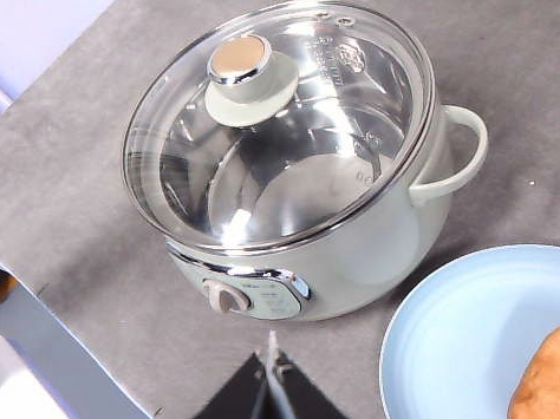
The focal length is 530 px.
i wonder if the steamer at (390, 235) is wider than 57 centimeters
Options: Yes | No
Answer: No
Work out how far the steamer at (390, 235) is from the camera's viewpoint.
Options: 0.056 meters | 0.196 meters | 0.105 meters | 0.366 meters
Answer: 0.366 meters
